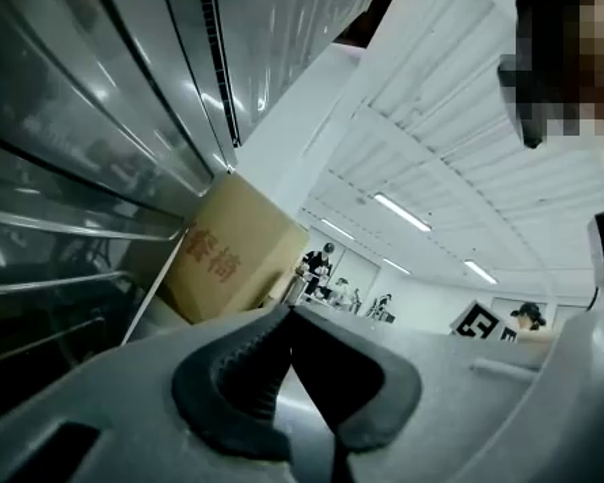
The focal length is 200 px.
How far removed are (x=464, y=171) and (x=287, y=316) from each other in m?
2.837

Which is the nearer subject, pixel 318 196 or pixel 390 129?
pixel 390 129

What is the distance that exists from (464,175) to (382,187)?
1257 millimetres

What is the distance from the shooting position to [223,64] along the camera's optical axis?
0.135 m

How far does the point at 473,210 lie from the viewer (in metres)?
2.490

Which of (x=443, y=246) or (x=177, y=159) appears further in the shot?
(x=443, y=246)

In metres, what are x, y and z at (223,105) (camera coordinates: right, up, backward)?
(-0.088, 0.151, -0.187)

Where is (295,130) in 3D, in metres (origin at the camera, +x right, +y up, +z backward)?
(-0.043, 0.795, -1.334)

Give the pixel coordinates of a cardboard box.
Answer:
(230, 258)

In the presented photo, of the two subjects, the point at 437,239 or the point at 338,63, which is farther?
the point at 437,239

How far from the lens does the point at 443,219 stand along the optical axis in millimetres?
3042

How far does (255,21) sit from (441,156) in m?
2.614

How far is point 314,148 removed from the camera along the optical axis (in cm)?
175.5

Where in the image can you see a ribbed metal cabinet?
[125, 67]

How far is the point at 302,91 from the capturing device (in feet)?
4.504

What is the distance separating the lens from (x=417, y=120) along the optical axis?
1712mm

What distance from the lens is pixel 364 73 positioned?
1306mm

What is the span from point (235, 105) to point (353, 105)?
6.289ft

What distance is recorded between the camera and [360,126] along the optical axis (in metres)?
2.157
